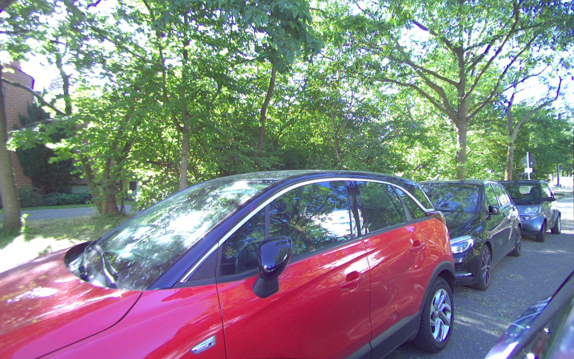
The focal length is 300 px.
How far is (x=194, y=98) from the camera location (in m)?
5.01

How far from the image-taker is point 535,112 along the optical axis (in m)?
24.6

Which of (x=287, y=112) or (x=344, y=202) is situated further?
(x=287, y=112)

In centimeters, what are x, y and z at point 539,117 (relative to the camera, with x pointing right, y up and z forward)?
(2149, 469, 2487)

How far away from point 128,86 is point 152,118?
5643 millimetres

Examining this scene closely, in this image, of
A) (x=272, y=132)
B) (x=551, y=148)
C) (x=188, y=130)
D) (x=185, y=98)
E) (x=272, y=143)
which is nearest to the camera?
(x=185, y=98)

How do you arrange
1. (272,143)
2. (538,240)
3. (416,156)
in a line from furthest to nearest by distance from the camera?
1. (416,156)
2. (272,143)
3. (538,240)

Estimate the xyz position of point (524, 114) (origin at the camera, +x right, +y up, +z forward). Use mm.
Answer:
(19895, 4882, 24433)

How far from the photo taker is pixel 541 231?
24.1 feet

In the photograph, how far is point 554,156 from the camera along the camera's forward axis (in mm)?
27745

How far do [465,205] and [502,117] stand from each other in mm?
25690

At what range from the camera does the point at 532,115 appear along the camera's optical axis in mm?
22126

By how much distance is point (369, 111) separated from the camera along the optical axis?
32.5 feet

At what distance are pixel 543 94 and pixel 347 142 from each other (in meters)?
22.9

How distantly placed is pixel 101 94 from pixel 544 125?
31.2m

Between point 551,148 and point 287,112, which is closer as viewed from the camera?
point 287,112

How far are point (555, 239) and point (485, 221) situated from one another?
5154mm

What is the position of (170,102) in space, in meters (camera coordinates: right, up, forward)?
(-1.82, 1.15, 4.81)

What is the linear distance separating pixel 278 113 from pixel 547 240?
30.1ft

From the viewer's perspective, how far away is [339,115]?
10.6 metres

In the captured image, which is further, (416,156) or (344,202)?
(416,156)

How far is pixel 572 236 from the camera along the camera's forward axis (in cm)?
787

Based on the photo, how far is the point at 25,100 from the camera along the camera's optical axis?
1474cm
